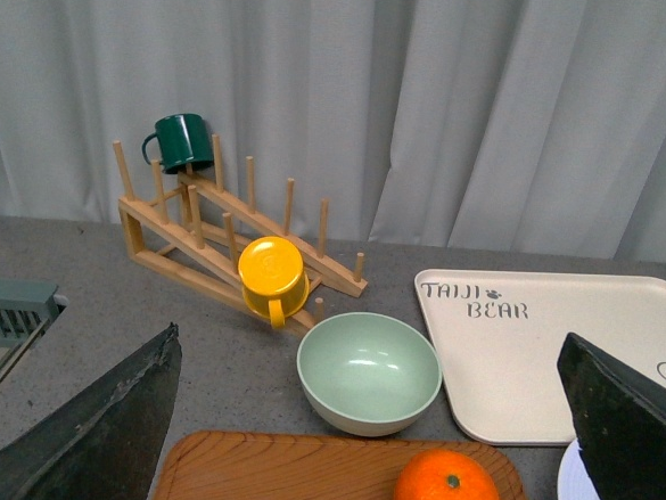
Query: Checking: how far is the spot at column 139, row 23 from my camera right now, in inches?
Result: about 22.6 inches
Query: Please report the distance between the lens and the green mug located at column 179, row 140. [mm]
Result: about 613 millimeters
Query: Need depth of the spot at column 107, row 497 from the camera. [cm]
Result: about 7.1 centimeters
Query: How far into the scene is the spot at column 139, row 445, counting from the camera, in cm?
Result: about 8.0 centimeters
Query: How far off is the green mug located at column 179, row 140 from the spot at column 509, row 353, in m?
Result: about 0.500 meters
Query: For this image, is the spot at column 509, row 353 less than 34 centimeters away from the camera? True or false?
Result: false
